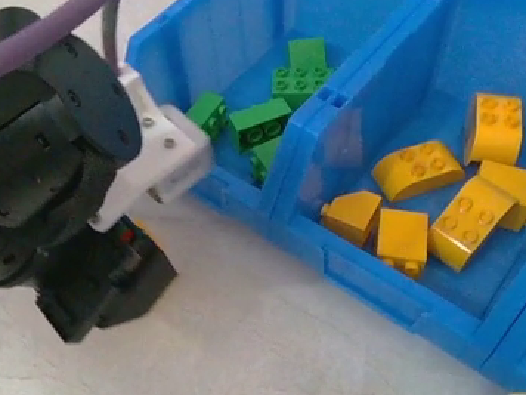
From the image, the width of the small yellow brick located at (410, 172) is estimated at 3.7 cm.
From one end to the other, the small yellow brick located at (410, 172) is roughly 6.0 cm.
